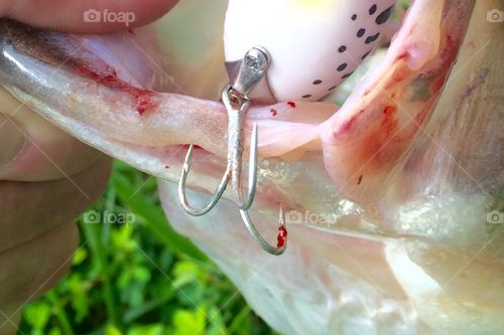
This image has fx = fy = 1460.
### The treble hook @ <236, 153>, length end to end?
It comes to about 2.7 cm.

